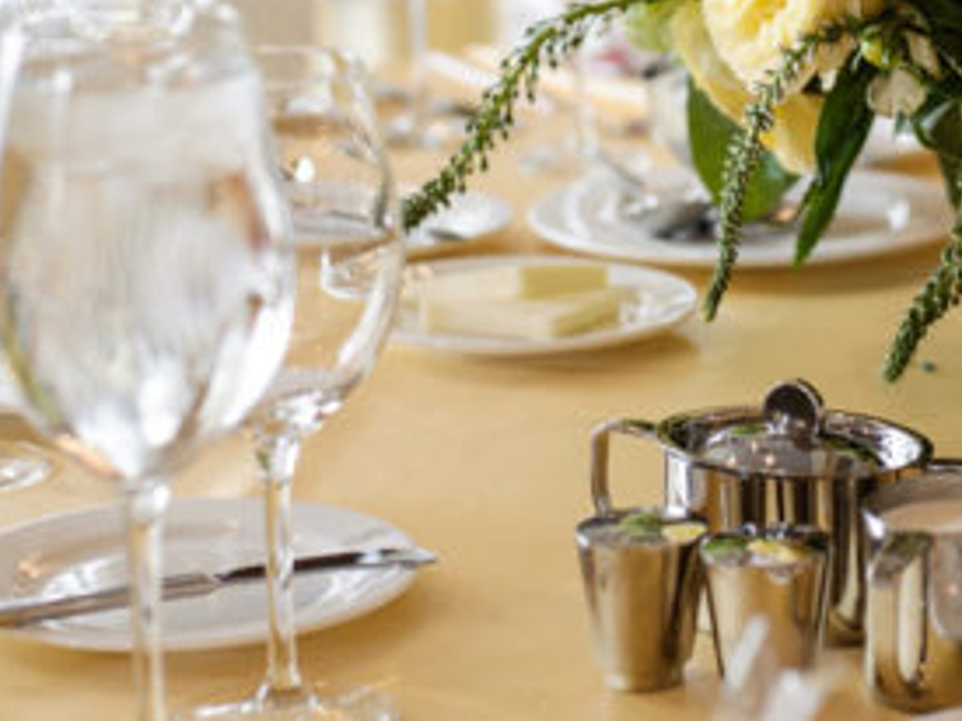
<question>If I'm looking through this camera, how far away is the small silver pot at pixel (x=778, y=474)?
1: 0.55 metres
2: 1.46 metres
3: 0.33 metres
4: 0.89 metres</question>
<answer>2</answer>
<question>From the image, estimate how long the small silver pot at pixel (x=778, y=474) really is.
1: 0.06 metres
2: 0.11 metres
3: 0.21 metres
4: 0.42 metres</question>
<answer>2</answer>
